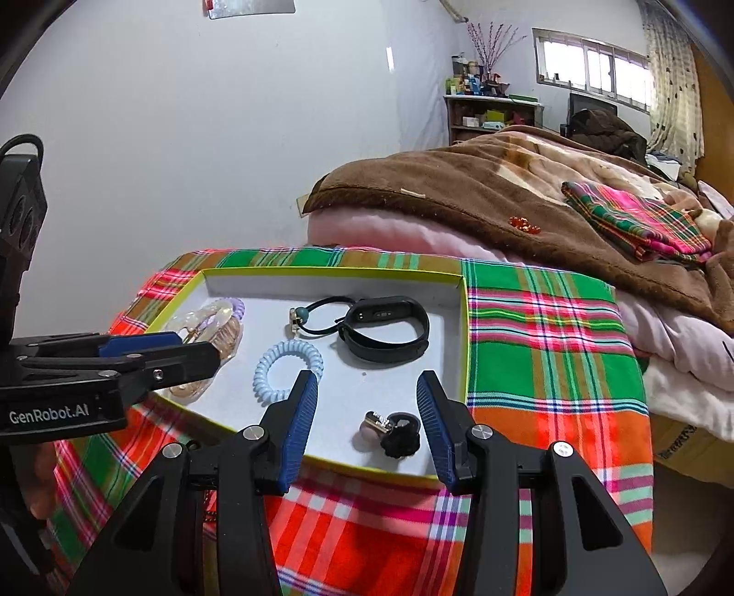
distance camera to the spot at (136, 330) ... 268 mm
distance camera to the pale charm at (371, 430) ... 148 mm
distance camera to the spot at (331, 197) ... 449 mm
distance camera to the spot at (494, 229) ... 346 mm
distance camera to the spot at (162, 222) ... 720 mm
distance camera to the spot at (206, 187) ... 797 mm
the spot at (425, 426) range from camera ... 101 mm
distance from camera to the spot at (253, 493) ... 54 mm
